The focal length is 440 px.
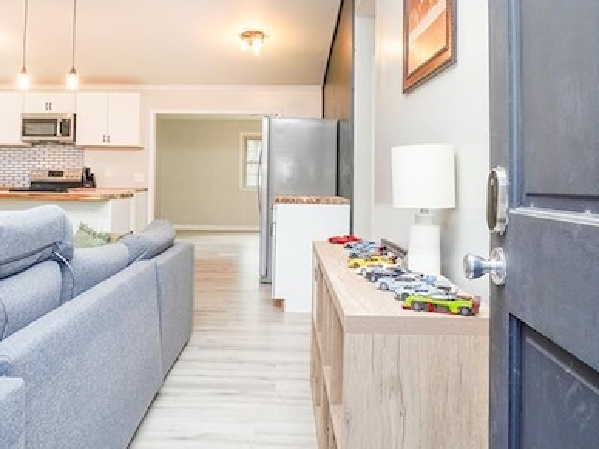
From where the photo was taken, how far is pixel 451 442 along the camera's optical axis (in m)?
1.07

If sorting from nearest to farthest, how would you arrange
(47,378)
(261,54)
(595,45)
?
(595,45)
(47,378)
(261,54)

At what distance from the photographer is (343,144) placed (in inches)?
162

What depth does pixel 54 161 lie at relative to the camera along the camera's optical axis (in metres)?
6.04

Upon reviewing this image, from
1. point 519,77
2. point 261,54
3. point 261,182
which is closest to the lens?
point 519,77

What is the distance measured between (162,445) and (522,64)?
5.87ft

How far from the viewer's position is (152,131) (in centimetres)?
620

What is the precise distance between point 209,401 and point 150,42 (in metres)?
4.57

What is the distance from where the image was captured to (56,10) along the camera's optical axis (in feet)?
14.9

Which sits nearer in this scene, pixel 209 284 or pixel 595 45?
pixel 595 45

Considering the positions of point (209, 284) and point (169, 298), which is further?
point (209, 284)

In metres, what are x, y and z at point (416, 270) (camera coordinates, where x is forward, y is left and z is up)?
(1.52, -0.38, -0.15)

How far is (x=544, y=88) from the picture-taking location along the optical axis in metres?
0.67

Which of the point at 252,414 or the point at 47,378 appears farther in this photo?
the point at 252,414

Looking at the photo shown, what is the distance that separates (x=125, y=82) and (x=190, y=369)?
495 cm

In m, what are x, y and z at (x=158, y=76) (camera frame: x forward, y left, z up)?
(5.98, 1.99, 2.08)

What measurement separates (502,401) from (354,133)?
9.65ft

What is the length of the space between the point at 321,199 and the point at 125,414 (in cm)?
243

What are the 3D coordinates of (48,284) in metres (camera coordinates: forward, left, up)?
(1.30, 0.75, -0.18)

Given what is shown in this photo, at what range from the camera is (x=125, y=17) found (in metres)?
4.72

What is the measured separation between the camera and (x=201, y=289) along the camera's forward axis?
4.37 metres

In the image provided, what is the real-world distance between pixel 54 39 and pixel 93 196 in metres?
2.73

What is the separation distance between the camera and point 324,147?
4483 mm
